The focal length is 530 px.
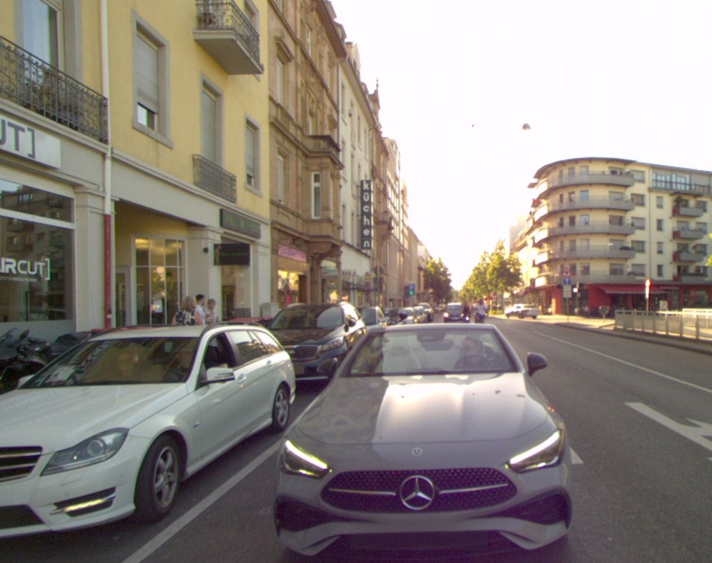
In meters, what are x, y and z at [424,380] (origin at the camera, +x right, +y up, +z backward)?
(0.82, -1.13, -5.95)

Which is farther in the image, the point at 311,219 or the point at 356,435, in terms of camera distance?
the point at 311,219

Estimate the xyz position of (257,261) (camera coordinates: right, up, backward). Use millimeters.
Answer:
(-3108, 635, -19048)

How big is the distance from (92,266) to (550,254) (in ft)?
184

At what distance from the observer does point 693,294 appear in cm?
5993

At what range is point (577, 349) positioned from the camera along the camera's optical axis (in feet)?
56.1

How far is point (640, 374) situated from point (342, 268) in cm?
2151

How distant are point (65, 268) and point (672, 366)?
13455 mm

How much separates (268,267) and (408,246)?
58.8m

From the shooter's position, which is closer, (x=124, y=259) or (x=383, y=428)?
(x=383, y=428)

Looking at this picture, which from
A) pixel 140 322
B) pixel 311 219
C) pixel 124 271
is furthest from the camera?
pixel 311 219

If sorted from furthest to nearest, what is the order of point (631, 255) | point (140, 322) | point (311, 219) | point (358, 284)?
1. point (631, 255)
2. point (358, 284)
3. point (311, 219)
4. point (140, 322)

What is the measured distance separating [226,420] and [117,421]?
3.79 feet

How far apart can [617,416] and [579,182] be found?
56209 mm

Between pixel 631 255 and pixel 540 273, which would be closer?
pixel 631 255

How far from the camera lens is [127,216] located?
48.7ft

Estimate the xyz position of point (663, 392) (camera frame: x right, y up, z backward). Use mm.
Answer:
(5541, -1992, -8561)

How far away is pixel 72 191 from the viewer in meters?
10.7

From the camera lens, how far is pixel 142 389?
6.11 meters

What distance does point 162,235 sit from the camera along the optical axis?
14.9 meters

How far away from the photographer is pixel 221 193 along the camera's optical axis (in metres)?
16.1

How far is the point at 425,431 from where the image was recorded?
126 inches

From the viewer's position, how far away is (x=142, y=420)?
449 cm
